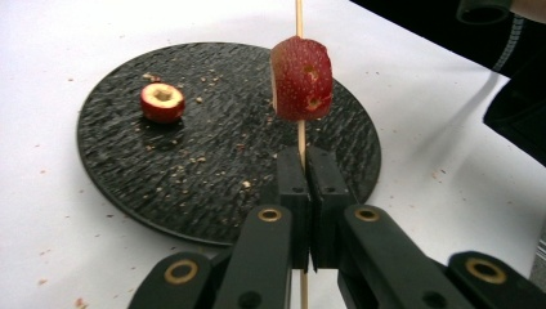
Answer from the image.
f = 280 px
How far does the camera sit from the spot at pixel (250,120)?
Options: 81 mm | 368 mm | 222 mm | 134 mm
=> 222 mm
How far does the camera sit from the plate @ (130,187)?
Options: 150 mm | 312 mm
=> 150 mm
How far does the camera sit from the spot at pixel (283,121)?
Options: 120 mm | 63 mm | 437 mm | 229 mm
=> 229 mm
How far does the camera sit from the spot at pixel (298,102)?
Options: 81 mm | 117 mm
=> 81 mm
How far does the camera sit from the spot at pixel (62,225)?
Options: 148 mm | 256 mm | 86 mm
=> 148 mm
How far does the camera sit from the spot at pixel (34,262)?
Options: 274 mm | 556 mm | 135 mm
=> 135 mm
